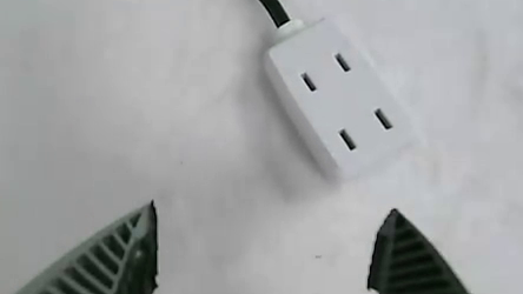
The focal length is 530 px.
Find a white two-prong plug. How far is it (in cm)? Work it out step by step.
Pixel: (351, 124)
Edges: (291, 119), (373, 69)
Apparent size = √((373 − 291)² + (119 − 69)²) = 96 px
True size ≈ 3.0 cm
Depth = focal length × true size ÷ apparent size = 530 × 3.0 ÷ 96 = 16.6 cm
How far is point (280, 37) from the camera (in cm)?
19.1
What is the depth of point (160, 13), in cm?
21.1
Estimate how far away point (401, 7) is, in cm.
19.0
